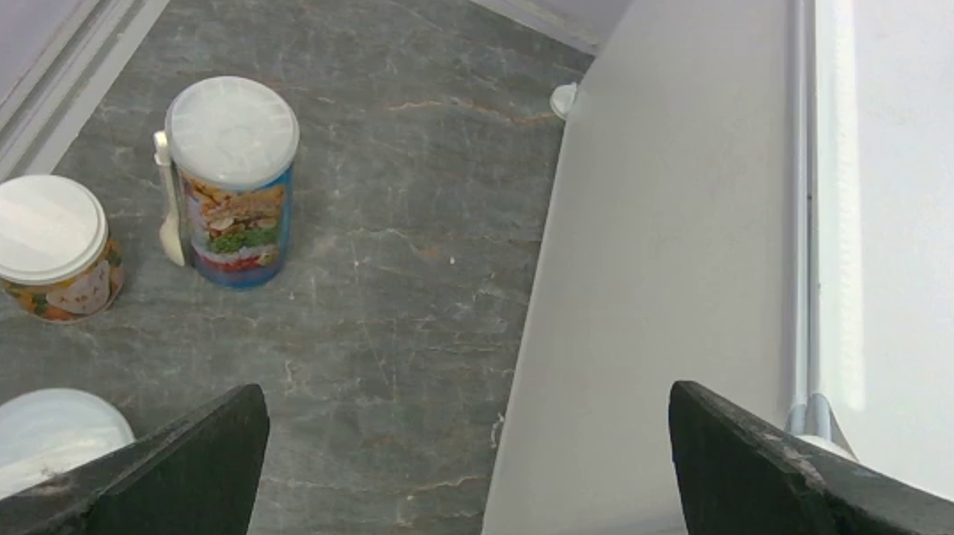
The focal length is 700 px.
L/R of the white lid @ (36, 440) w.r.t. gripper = left
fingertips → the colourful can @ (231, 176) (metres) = 0.252
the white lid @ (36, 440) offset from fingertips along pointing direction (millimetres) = 81
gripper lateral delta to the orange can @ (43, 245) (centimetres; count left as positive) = 23.3
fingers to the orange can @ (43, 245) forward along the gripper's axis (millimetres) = 188
